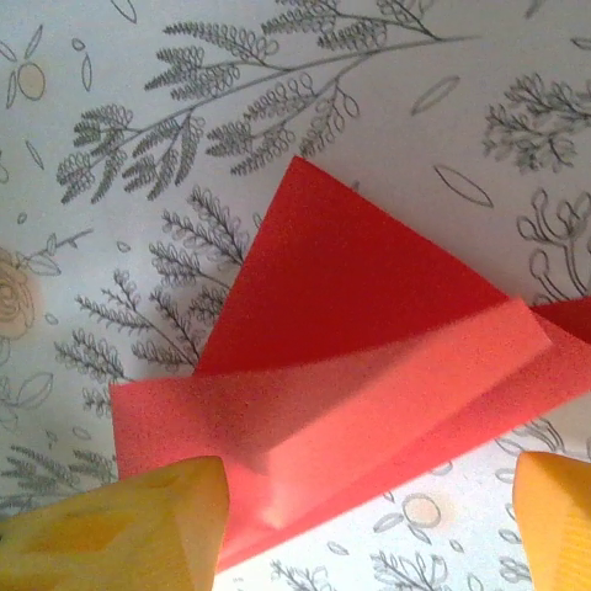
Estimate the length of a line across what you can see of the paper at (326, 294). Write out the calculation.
Real size ≈ 7.4 cm
Opposite edges: (276, 193), (415, 475)
Size in the image = √((415 - 276)² + (475 - 193)²) = 314 px
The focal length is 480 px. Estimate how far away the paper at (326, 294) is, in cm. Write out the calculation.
Depth = focal length · real size / size in the image = 480 · 7.4 / 314 = 11.3 cm
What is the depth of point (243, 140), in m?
0.110
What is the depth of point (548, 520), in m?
0.079
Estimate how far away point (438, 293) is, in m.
0.102
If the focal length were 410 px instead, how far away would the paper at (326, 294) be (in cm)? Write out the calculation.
Depth = focal length · real size / size in the image = 410 · 7.4 / 314 = 9.7 cm
